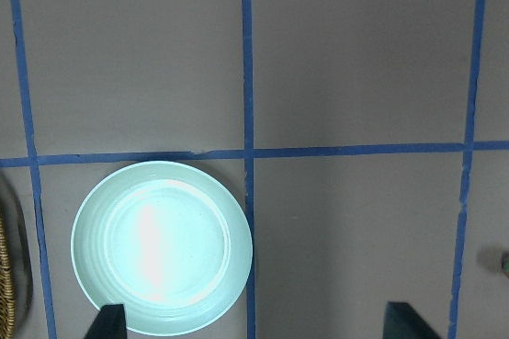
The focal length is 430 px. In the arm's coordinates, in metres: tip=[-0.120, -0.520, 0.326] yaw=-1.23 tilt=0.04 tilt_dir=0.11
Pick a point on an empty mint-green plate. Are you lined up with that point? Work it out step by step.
Empty mint-green plate: pixel (163, 247)
Where the gripper would land: (237, 197)
Gap right in the picture ≈ -0.085 m
Gap up in the picture ≈ -0.055 m
Picture right, in the arm's axes = (cos(yaw), sin(yaw)) = (cos(-1.23), sin(-1.23)) = (0.334, -0.942)
Picture up, in the arm's axes = (-sin(yaw), cos(yaw)) = (0.942, 0.334)
Move = gap right × picture right + gap up × picture up = -0.085 × (0.334, -0.942) + (-0.055) × (0.942, 0.334) = (-0.080, 0.062) m
Target = tip + move = (-0.120, -0.520) + (-0.080, 0.062) = (-0.200, -0.458) m
Distance to move = √((-0.080)² + 0.062²) = 0.101 m
Lined up (within 0.02 m)? 0.101 ≥ 0.02, so no
